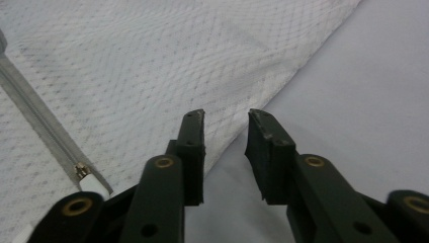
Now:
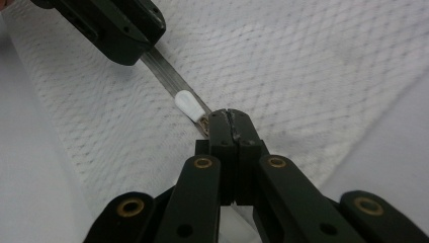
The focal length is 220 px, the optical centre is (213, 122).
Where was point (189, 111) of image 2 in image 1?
moved
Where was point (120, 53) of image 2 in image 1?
moved
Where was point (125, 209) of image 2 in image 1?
on the gripper
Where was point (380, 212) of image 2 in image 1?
on the gripper
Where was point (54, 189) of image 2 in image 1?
out of view
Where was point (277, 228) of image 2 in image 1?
on the gripper
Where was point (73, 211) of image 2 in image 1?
out of view
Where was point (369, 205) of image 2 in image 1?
on the gripper
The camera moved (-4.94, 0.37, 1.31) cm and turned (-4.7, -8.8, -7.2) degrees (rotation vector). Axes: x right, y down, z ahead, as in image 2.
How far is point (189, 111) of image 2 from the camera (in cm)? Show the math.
Same point in image 1: it moved, so can't triangulate
Estimated depth: about 11.8 cm
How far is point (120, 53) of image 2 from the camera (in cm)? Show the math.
Same point in image 1: it moved, so can't triangulate
Estimated depth: about 10.6 cm
